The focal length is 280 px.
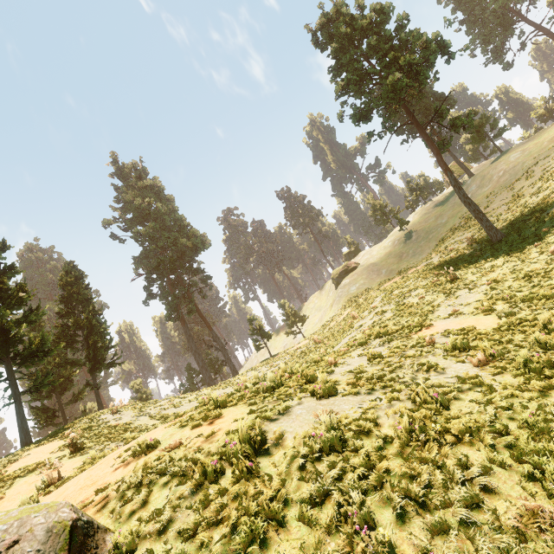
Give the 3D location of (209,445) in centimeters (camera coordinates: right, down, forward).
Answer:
(-132, 326, 536)

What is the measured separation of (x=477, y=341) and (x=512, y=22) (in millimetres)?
60887

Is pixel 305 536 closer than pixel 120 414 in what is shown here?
Yes

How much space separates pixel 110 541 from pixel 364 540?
331 cm

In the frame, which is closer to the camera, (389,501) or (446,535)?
(446,535)

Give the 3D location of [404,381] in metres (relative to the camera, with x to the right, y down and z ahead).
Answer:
(3.10, 2.53, 6.73)

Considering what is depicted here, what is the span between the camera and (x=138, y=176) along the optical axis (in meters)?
46.0

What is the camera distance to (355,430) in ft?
16.2

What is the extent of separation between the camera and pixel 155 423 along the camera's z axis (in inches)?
628

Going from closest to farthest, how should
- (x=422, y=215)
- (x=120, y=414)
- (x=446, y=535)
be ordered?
(x=446, y=535), (x=120, y=414), (x=422, y=215)

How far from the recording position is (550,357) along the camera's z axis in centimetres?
610

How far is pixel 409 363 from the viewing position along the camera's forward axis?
7.80 metres

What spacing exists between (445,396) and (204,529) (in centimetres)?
468

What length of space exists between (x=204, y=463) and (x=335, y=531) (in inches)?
89.8

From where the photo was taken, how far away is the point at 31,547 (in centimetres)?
300

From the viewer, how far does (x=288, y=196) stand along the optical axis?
79625 mm

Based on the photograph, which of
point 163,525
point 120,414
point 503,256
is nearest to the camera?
point 163,525

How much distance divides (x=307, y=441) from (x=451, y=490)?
209cm

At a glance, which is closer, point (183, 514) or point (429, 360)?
point (183, 514)

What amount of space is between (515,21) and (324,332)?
189 feet

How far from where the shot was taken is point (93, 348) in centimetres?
2495

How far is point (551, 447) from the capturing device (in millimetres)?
3652

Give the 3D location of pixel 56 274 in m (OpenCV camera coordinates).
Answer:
(-52.39, -0.51, 65.88)
